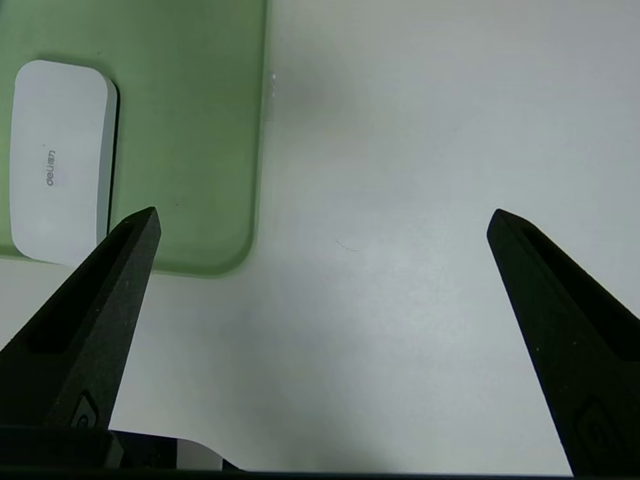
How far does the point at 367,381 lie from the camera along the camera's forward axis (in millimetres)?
321

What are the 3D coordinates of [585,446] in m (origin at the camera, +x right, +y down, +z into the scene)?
(0.052, 0.040, 0.088)

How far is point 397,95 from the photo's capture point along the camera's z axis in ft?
0.96

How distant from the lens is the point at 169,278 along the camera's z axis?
0.31 meters

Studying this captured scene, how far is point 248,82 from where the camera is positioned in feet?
0.94

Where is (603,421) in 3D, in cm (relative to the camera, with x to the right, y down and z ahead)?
(5.2, 3.3, 8.3)

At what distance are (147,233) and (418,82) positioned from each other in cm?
23.1

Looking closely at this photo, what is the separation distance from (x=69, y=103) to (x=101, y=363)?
0.778ft

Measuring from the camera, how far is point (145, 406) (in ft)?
1.05

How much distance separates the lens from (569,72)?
292mm

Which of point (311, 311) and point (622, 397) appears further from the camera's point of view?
point (311, 311)

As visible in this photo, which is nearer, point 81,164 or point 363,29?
point 81,164

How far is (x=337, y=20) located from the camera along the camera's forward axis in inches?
11.20

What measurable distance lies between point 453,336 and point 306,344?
0.346 ft

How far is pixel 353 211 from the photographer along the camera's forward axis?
0.30 meters

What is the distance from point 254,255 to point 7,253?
185 millimetres

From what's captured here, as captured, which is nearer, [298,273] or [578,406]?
[578,406]

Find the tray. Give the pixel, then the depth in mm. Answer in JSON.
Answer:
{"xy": [188, 100], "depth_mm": 287}
